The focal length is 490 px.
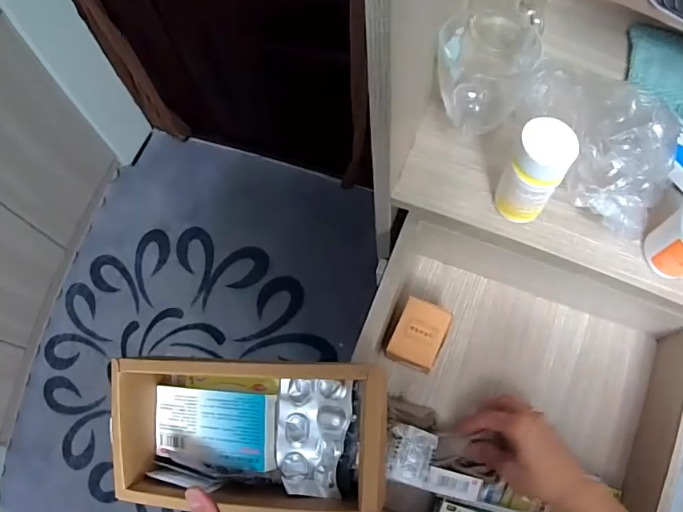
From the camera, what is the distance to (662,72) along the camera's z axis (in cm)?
45.8

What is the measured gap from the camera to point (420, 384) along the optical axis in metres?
0.52

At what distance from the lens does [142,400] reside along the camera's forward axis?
1.219ft

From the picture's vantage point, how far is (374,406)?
321mm

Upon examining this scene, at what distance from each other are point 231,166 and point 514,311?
1259mm

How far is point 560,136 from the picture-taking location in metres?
0.33

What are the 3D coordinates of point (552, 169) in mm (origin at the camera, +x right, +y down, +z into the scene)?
(153, -66, 336)

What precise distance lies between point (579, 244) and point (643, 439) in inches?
9.76

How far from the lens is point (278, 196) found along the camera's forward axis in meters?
1.53

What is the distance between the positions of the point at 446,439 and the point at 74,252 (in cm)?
158.6

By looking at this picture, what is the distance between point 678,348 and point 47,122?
5.251ft

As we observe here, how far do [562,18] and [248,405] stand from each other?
1.785ft

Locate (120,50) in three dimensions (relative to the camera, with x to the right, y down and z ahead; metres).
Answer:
(-0.676, -0.614, 1.278)

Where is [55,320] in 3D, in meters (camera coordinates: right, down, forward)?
(-1.022, 0.200, 1.525)

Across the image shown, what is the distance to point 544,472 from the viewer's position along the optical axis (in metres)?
0.37

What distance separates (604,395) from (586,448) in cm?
6.5

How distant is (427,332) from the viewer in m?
0.48

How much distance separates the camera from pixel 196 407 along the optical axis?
382 mm
